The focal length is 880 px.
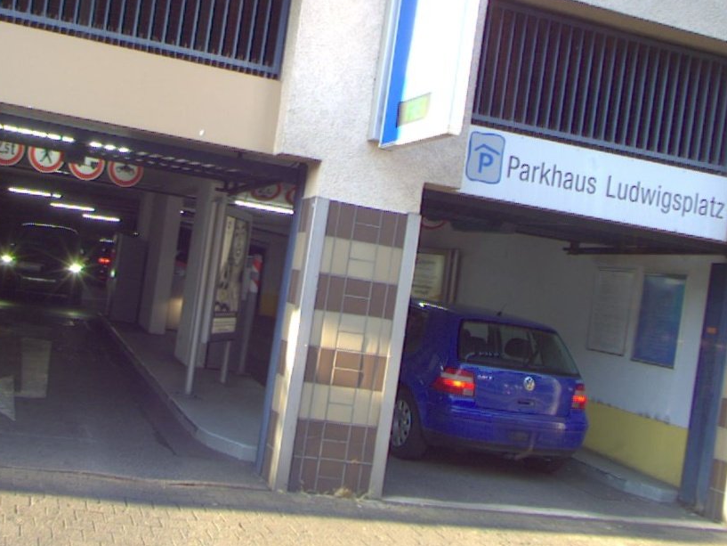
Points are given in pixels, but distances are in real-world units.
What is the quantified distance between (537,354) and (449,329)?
33.2 inches

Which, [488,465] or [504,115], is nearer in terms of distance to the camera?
[504,115]

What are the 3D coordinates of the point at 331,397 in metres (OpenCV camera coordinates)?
(-0.24, 0.85, 6.27)

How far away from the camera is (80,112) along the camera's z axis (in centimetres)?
565

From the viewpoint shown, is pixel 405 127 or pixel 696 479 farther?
pixel 696 479

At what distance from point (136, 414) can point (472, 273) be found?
5.98 m

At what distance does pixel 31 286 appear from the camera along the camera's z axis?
1791cm

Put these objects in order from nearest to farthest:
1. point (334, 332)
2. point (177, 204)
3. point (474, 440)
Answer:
point (334, 332) < point (474, 440) < point (177, 204)

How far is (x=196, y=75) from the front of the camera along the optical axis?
19.6ft

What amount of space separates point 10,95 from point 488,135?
138 inches

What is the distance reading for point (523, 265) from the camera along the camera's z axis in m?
11.5

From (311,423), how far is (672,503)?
3.87 m

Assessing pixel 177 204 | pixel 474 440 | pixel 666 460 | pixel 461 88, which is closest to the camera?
pixel 461 88

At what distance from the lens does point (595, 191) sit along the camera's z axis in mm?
7227

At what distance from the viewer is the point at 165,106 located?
19.4ft

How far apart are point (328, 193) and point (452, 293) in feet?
22.2

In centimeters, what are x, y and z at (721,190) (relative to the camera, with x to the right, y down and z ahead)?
(288, -64, 770)

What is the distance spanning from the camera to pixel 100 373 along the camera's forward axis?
387 inches

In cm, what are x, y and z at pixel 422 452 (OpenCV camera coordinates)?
(49, 153, 794)

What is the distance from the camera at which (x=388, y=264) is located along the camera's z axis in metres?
6.37

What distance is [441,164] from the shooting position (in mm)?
6510

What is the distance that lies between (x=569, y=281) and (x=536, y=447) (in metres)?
3.28

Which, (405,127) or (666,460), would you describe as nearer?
(405,127)
